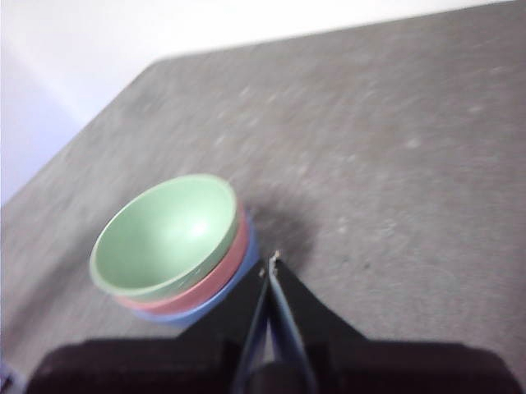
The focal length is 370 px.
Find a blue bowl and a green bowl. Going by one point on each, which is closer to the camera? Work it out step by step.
Blue bowl: at (183, 319), depth ~ 32.9 cm
Green bowl: at (163, 242), depth ~ 42.4 cm
Comparison: 32.9 < 42.4
Closer: blue bowl
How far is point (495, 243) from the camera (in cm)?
34.4
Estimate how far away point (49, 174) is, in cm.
78.4
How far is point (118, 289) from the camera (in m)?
0.317
